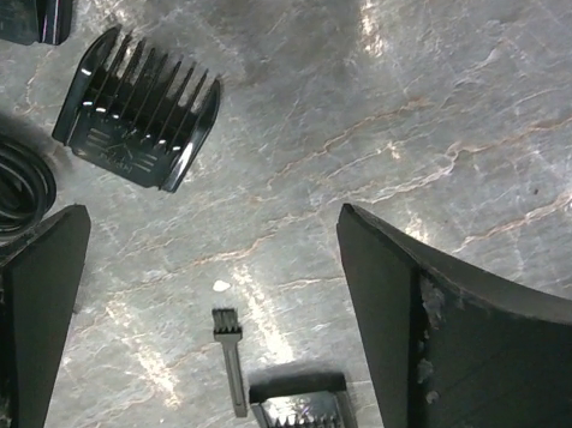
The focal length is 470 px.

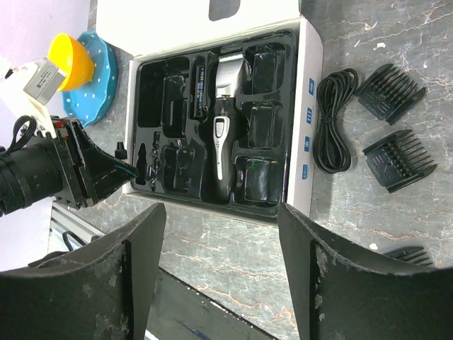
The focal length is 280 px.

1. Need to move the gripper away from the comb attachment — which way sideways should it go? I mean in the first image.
Right.
